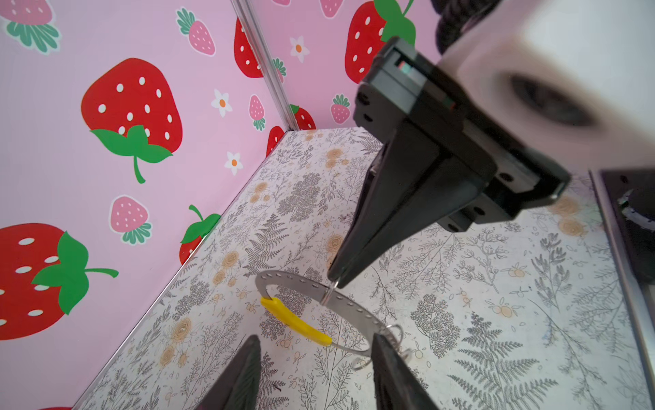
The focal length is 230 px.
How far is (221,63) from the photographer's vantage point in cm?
60.6

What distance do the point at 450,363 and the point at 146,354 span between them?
0.506 meters

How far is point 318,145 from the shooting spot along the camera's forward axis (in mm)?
684

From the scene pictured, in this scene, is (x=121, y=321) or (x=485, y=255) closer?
(x=485, y=255)

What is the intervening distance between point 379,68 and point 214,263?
51.1 cm

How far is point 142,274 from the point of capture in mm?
501

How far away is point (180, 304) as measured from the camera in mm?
471

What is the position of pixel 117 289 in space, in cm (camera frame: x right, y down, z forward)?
(-40.7, 14.0, 46.5)

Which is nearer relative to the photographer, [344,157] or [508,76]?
[508,76]

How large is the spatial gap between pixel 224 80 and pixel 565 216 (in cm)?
76.2

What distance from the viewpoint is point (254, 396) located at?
3.29 inches

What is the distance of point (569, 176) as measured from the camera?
0.099 meters

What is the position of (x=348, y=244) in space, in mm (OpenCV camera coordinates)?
(16, 14, 116)

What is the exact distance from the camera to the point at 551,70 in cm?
4.5

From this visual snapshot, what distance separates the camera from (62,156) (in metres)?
0.383

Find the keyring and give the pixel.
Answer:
(294,281)

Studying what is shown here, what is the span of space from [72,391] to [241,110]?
68.6 cm

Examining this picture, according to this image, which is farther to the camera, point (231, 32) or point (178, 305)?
point (231, 32)
